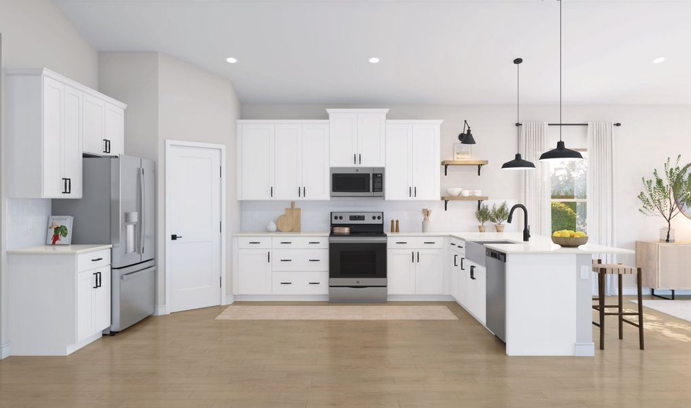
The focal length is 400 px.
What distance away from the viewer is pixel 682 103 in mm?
6254

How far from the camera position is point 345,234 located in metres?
5.74

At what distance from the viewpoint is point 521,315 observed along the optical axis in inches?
141

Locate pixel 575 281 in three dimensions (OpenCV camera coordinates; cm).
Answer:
(203, 68, 356)

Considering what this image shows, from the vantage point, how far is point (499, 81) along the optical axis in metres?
5.54

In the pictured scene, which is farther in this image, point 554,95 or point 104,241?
point 554,95

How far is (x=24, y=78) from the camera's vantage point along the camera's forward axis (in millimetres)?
3605

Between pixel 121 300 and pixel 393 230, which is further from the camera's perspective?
pixel 393 230

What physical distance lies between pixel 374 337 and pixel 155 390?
2055 millimetres

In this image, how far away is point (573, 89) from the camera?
18.7ft

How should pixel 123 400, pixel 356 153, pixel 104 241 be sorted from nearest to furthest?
1. pixel 123 400
2. pixel 104 241
3. pixel 356 153

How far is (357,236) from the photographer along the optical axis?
5660 mm

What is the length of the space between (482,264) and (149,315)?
3.93m

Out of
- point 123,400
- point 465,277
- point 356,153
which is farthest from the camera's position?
point 356,153

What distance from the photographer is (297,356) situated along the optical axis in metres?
3.58

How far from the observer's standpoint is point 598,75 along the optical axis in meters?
5.27

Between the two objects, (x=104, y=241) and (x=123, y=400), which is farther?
(x=104, y=241)

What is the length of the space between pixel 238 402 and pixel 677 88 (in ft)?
22.3

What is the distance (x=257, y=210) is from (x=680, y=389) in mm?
5255

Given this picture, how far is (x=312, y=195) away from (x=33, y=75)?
137 inches

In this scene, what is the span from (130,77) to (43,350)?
316 centimetres

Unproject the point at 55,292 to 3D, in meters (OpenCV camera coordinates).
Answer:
(-2.58, 0.79, 3.58)

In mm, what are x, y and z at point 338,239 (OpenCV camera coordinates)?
(-95, 501, 5652)
